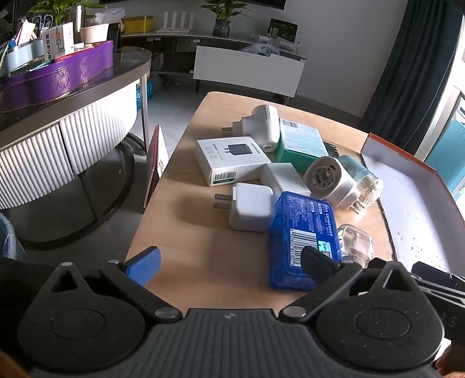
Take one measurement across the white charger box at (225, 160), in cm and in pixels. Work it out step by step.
Physical size ≈ 8.2 cm
Edge pixels: (198, 164), (266, 155)
Size in pixels = √((266 − 198)² + (164 − 155)²) = 69 px
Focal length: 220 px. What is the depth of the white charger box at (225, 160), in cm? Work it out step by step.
Depth = focal length × physical size / size in pixels = 220 × 8.2 / 69 = 26.1 cm
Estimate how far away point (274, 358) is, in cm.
4.3
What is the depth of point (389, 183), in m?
0.330
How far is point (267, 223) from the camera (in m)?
0.201
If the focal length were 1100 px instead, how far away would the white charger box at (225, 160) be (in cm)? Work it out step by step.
Depth = focal length × physical size / size in pixels = 1100 × 8.2 / 69 = 130.7 cm
